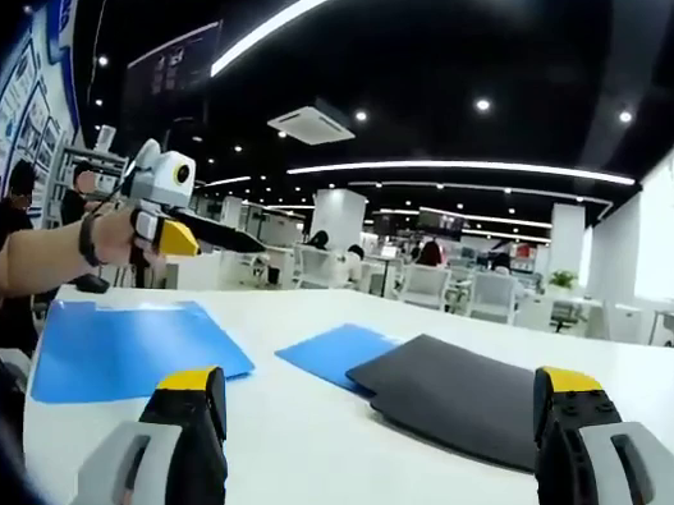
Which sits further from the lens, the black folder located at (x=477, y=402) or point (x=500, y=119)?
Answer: Point (x=500, y=119)
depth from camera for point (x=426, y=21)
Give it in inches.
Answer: 60.1in
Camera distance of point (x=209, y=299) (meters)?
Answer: 0.681m
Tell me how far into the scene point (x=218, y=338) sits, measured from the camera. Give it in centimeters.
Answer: 38.0cm
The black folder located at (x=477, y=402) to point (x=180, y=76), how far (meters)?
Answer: 1.131m
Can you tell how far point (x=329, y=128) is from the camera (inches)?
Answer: 135.1in
